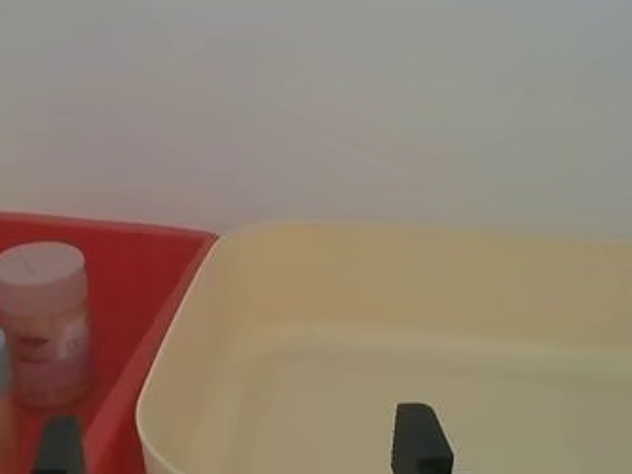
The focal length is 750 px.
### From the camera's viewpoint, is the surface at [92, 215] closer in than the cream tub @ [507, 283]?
nope

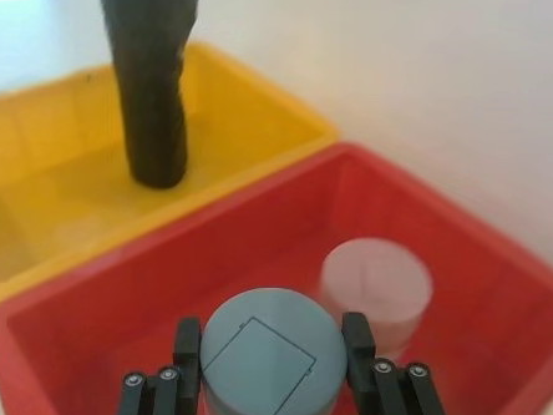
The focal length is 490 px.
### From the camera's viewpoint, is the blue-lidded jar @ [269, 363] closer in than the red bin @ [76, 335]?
yep

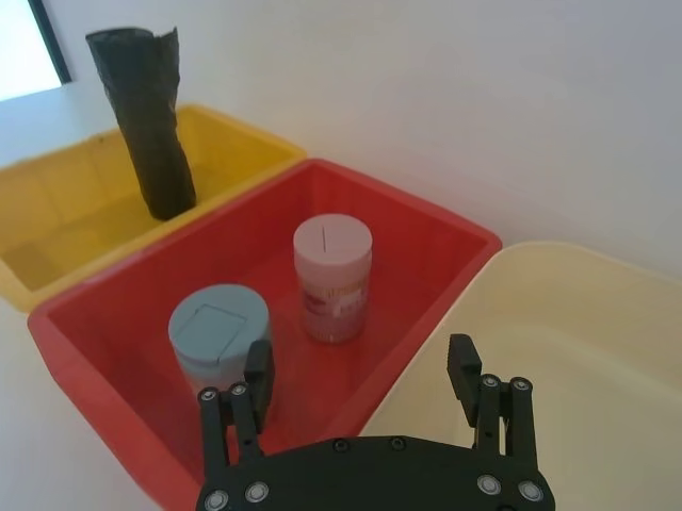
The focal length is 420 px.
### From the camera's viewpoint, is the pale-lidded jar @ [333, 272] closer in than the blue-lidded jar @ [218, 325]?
nope

